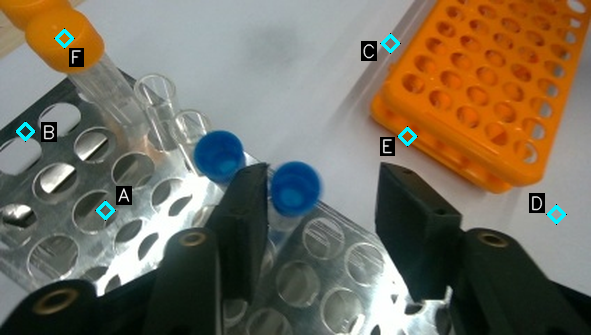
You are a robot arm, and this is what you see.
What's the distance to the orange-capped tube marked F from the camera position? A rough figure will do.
The orange-capped tube marked F lies at roughly 102 mm from the camera.

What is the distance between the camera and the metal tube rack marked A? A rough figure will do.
From the lens, the metal tube rack marked A is about 136 mm away.

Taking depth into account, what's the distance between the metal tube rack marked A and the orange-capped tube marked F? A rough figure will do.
Taking depth into account, the metal tube rack marked A and the orange-capped tube marked F are 72 mm apart.

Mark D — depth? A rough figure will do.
Mark D has a depth from the camera of 248 mm.

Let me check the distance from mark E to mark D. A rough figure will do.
The distance from mark E to mark D is 144 mm.

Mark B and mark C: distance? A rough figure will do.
As the crow flies, mark B to mark C is 286 mm.

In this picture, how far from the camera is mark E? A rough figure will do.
Measured from the camera, mark E is 236 mm away.

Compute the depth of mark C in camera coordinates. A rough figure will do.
The distance between the lens and mark C is 292 mm.

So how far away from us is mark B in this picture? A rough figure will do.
Mark B is at a depth of 143 mm.

